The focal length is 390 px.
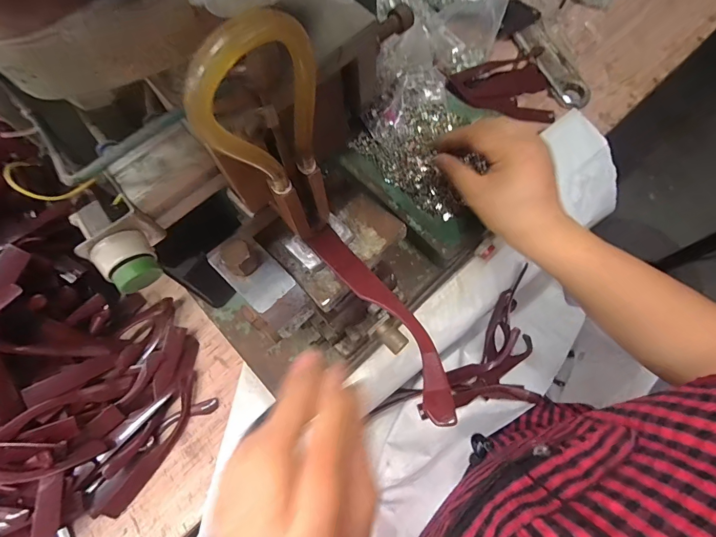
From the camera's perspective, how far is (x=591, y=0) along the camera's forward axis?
1.897 feet

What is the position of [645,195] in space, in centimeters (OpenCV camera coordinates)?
(100.9, -25.5, 137.1)

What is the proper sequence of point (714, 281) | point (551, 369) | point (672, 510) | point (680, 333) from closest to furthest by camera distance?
point (672, 510) < point (680, 333) < point (551, 369) < point (714, 281)

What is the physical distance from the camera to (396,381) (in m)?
0.410

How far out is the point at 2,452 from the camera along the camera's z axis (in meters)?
0.331

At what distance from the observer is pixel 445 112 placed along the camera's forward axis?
1.398 ft

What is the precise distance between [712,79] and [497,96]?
2.788 ft

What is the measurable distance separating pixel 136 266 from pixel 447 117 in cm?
36.1

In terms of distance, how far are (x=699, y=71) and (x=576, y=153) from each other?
34.11 inches

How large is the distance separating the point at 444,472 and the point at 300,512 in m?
0.263

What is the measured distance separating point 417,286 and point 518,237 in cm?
10.8

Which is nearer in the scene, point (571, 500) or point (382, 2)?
point (571, 500)

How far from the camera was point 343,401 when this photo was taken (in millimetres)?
197

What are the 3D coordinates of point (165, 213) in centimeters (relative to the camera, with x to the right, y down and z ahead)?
(-9.1, -2.6, 18.4)

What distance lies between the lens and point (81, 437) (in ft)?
1.176

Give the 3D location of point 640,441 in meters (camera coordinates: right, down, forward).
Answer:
(0.172, 0.105, 0.237)

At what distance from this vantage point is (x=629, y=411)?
261 millimetres

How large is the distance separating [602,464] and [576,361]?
892 millimetres

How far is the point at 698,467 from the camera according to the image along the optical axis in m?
0.204

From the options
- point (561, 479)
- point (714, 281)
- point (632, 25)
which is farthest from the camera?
point (714, 281)

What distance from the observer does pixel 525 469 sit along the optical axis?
26.0cm

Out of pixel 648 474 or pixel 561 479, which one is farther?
pixel 561 479

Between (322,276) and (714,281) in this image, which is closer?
(322,276)
